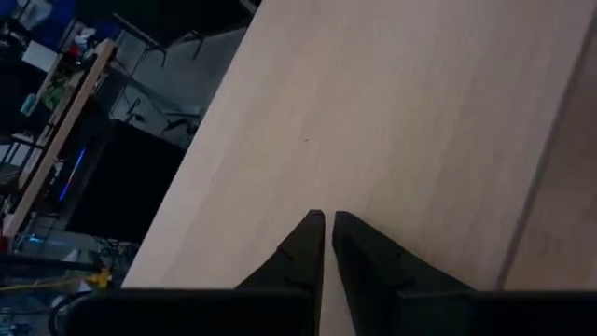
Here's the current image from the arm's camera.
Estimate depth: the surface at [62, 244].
209 centimetres

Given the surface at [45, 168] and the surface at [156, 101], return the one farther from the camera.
The surface at [156, 101]

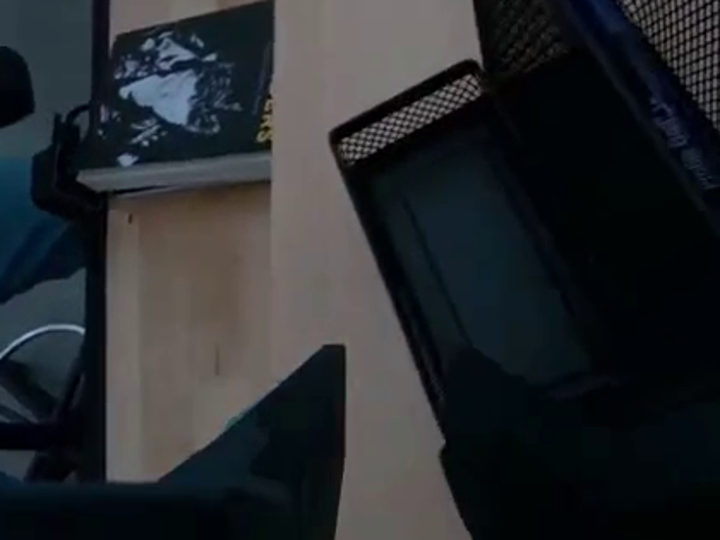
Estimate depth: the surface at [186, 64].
43 centimetres

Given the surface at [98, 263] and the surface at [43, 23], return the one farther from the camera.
The surface at [43, 23]

